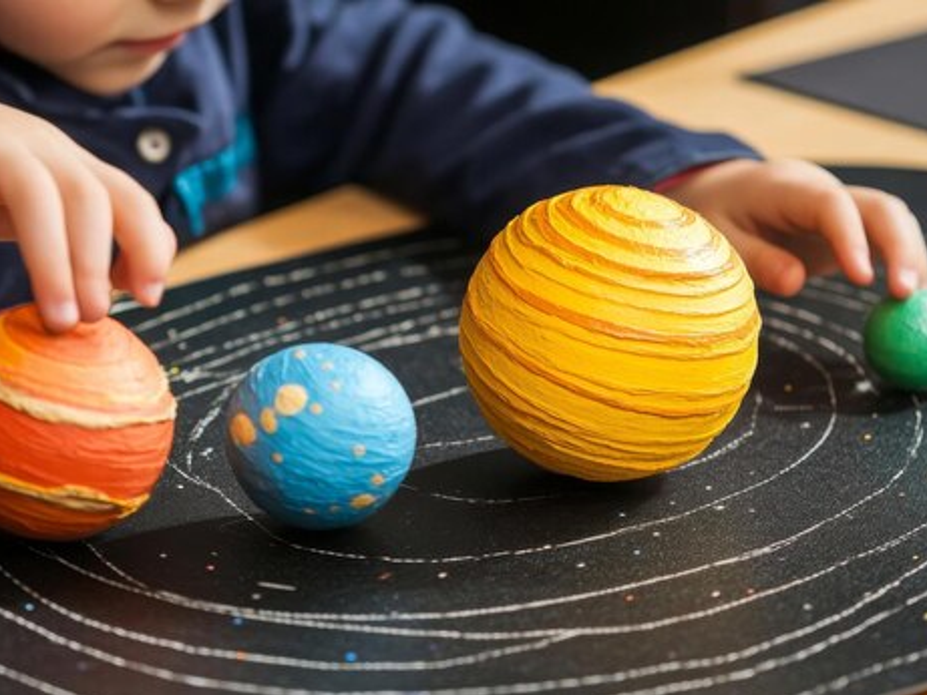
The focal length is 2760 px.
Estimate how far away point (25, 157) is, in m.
1.014
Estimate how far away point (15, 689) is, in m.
0.956
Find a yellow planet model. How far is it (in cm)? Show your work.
Location: (610, 332)
Edge pixels: (461, 344), (759, 320)
Apparent size = √((759 - 461)² + (344 - 320)²) = 299 px
Actual size ≈ 11.3 cm
Distance from the camera = focal length × actual size / apparent size = 2760 × 11.3 / 299 = 104.3 cm
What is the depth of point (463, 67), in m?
1.493
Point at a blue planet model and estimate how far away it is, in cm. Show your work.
Location: (320, 434)
Edge pixels: (226, 420), (415, 448)
Apparent size = √((415 - 226)² + (448 - 420)²) = 191 px
Actual size ≈ 7.1 cm
Distance from the camera = focal length × actual size / apparent size = 2760 × 7.1 / 191 = 102.6 cm
